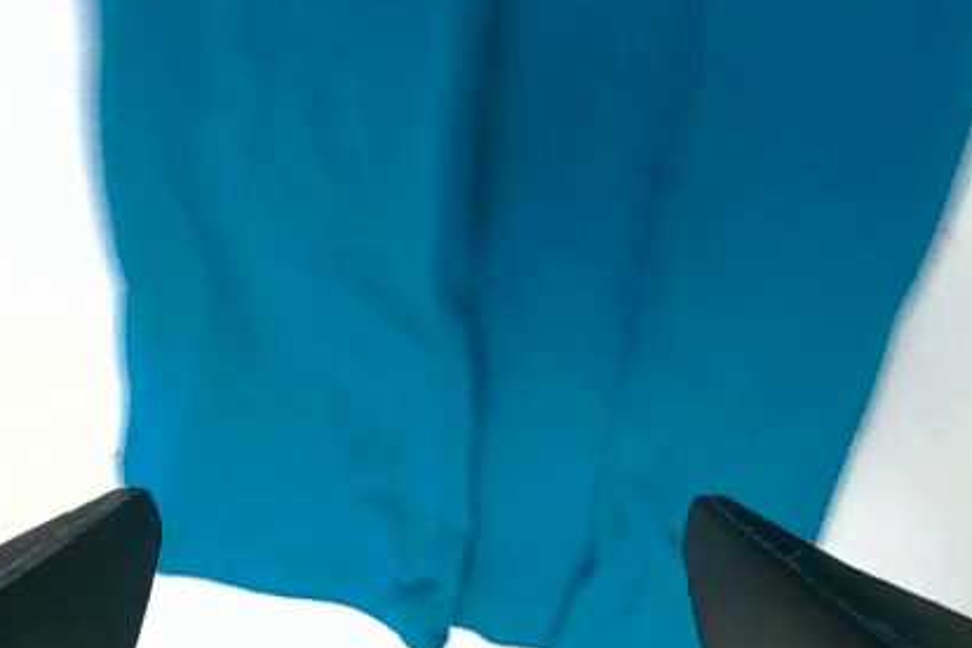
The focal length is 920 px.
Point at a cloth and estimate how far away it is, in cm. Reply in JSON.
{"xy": [534, 149], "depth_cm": 24.7}
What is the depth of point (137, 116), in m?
0.27
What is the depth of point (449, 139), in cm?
25.1
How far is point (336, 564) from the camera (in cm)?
33.0
